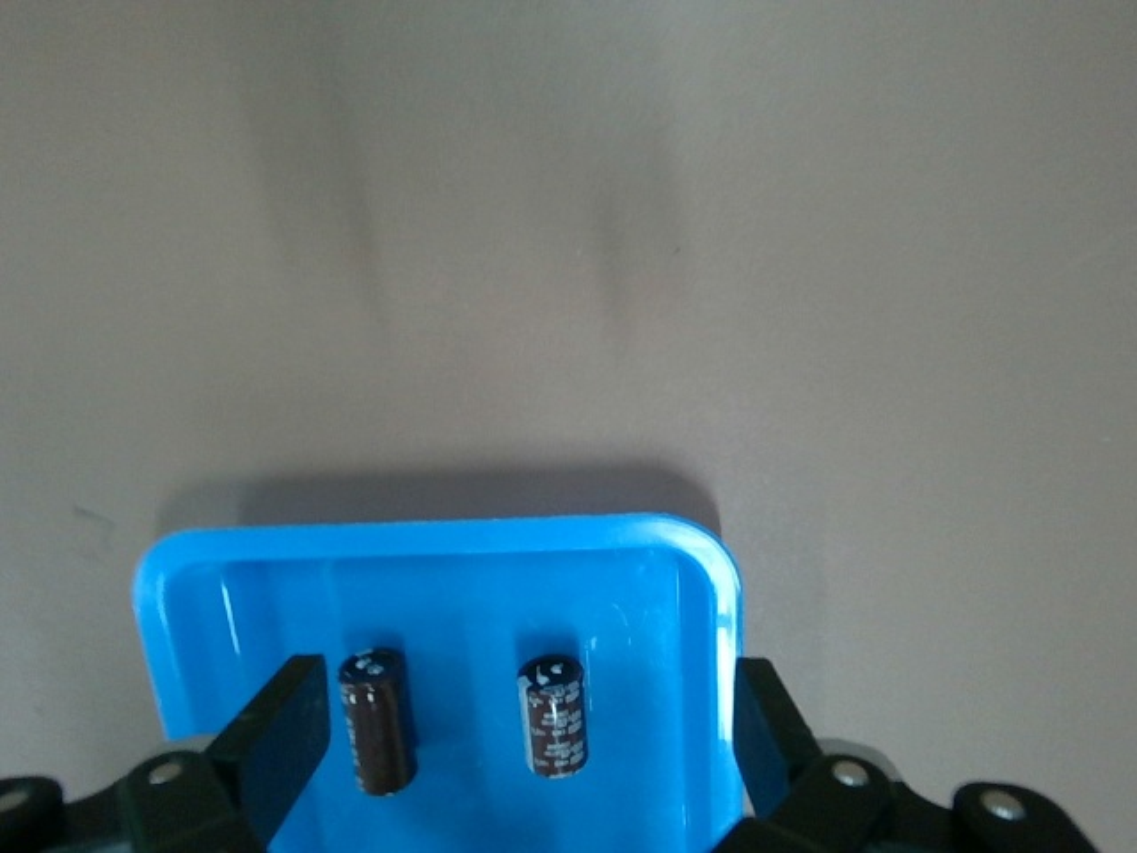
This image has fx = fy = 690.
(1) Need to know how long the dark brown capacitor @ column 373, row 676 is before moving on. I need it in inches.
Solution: I'd guess 2.6 in.
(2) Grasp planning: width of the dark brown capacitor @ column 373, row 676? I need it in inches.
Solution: Approximately 1.1 in.
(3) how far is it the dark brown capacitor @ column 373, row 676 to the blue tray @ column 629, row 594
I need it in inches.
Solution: roughly 4.8 in
